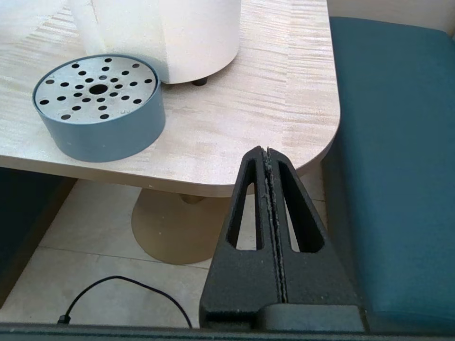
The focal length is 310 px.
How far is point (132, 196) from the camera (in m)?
1.193
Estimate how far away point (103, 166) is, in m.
0.303
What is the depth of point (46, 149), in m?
0.311
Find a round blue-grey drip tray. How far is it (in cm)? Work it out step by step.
Location: (96, 95)
Edge pixels: (44, 122), (160, 93)
Apparent size = sqrt((160 - 44)^2 + (122 - 93)^2) = 120 px
Actual size: about 10.9 cm
Distance = focal length * actual size / apparent size = 310 * 10.9 / 120 = 28.2 cm
